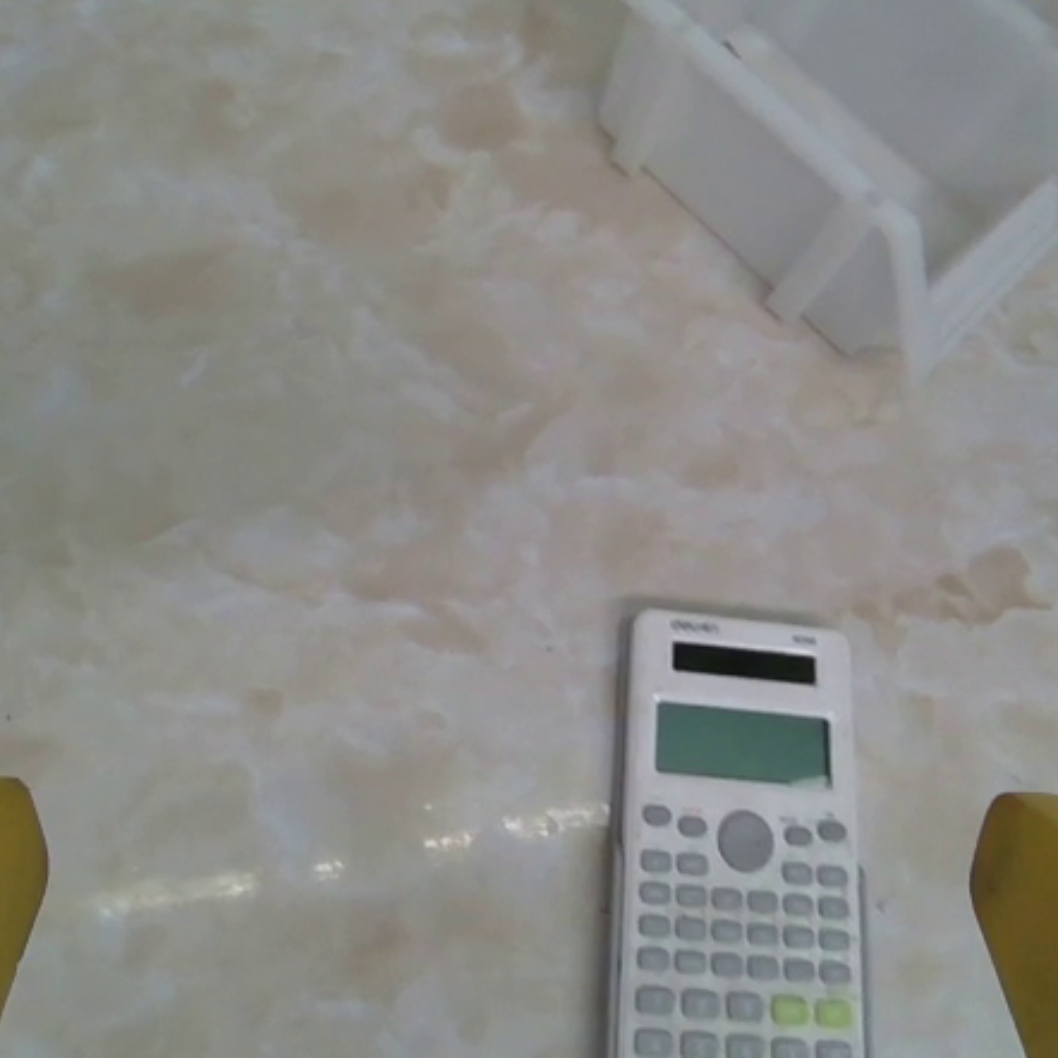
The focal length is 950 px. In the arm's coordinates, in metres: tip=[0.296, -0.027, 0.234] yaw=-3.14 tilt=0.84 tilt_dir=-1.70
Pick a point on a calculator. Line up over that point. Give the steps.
Calculator: pixel (738, 831)
Spot straight below the gripper: (402, 854)
Error right in the picture ≈ 0.105 m
Error up in the picture ≈ 0.008 m
Picture right, in the arm's axes = (cos(yaw), sin(yaw)) = (cos(-3.14), sin(-3.14)) = (-1.000, -0.002)
Picture up, in the arm's axes = (-sin(yaw), cos(yaw)) = (0.002, -1.000)
Move = error right · picture right + error up · picture up = 0.105 · (-1.000, -0.002) + 0.008 · (0.002, -1.000) = (-0.105, -0.008) m
Target = tip + move = (0.296, -0.027) + (-0.105, -0.008) = (0.191, -0.035) m
Distance to move = √((-0.105)² + (-0.008)²) = 0.105 m
Lined up before the move (within 0.02 m)? 0.105 ≥ 0.02, so no
